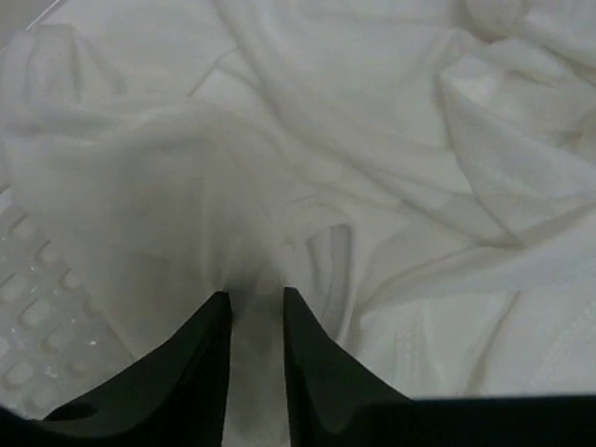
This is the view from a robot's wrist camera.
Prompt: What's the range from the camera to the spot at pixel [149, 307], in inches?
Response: 5.9 in

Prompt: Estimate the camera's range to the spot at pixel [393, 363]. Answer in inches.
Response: 5.8 in

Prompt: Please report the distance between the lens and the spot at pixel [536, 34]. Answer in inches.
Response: 5.3 in

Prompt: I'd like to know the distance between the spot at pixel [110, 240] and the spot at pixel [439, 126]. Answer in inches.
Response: 3.5 in

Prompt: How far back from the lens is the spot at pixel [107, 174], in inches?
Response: 5.5 in

